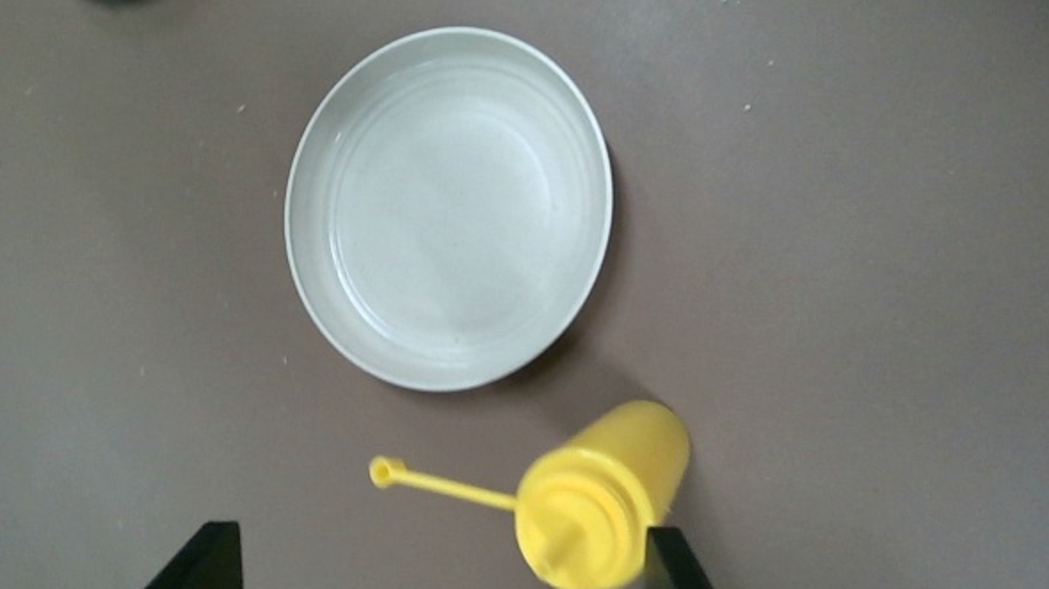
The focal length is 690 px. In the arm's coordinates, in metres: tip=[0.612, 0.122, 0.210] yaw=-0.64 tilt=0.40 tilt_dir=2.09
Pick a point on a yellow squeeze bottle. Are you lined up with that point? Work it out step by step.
Yellow squeeze bottle: at (587, 500)
Where the gripper would land: (533, 479)
Error right in the picture ≈ 0.019 m
Error up in the picture ≈ -0.003 m
Picture right, in the arm's axes = (cos(yaw), sin(yaw)) = (cos(-0.64), sin(-0.64)) = (0.802, -0.597)
Picture up, in the arm's axes = (-sin(yaw), cos(yaw)) = (0.597, 0.802)
Move = error right · picture right + error up · picture up = 0.019 · (0.802, -0.597) + (-0.003) · (0.597, 0.802) = (0.013, -0.014) m
New position = tip + move = (0.612, 0.122) + (0.013, -0.014) = (0.625, 0.108) m
Distance to move = √(0.013² + (-0.014)²) = 0.019 m
Lined up (within 0.02 m)? 0.019 < 0.02, so yes
